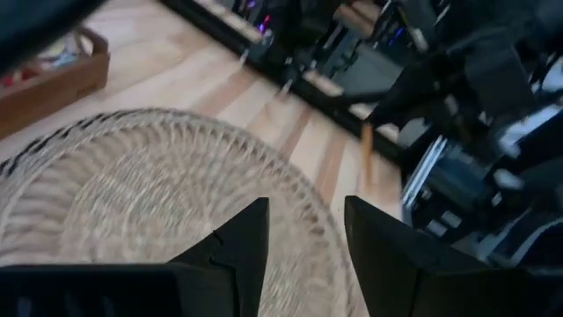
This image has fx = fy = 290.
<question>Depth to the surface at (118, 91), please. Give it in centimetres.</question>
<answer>37.3 centimetres</answer>
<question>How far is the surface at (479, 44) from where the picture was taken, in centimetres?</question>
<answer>23.3 centimetres</answer>
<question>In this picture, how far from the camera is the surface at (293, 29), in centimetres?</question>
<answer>53.2 centimetres</answer>
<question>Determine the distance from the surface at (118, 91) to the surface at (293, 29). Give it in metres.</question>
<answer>0.324 metres</answer>
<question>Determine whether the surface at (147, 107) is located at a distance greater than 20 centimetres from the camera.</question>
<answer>Yes</answer>
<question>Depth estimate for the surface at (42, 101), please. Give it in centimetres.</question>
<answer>28.0 centimetres</answer>
